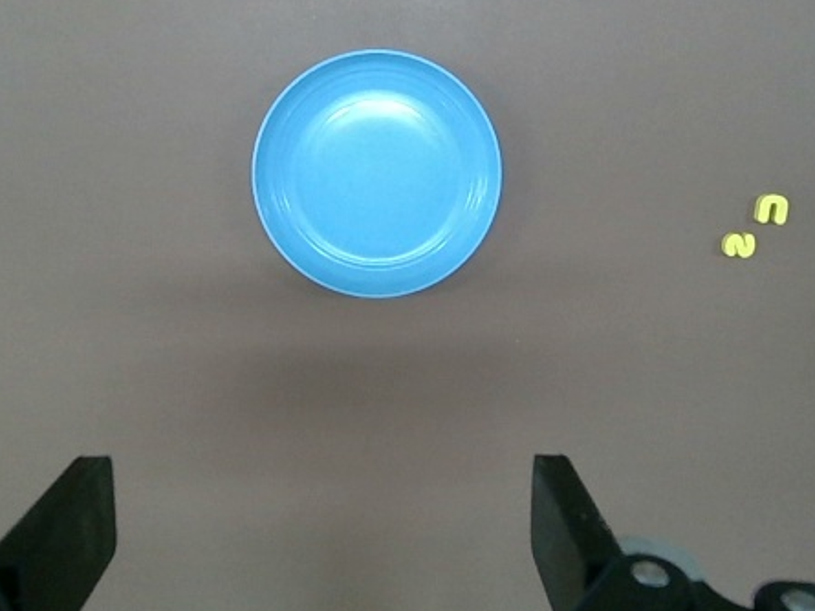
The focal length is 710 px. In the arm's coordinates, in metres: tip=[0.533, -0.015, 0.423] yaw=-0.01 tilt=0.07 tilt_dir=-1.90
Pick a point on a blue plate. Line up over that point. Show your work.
Blue plate: at (378, 172)
Spot straight below the gripper: (369, 198)
Gap right in the picture ≈ 0.008 m
Gap up in the picture ≈ 0.021 m
Picture right, in the arm's axes = (cos(yaw), sin(yaw)) = (cos(-0.01), sin(-0.01)) = (1.000, -0.010)
Picture up, in the arm's axes = (-sin(yaw), cos(yaw)) = (0.010, 1.000)
Move = gap right × picture right + gap up × picture up = 0.008 × (1.000, -0.010) + 0.021 × (0.010, 1.000) = (0.008, 0.021) m
Target = tip + move = (0.533, -0.015) + (0.008, 0.021) = (0.541, 0.006) m
Length of the move = √(0.008² + 0.021²) = 0.022 m
Lined up before the move (within 0.02 m)? 0.022 ≥ 0.02, so no
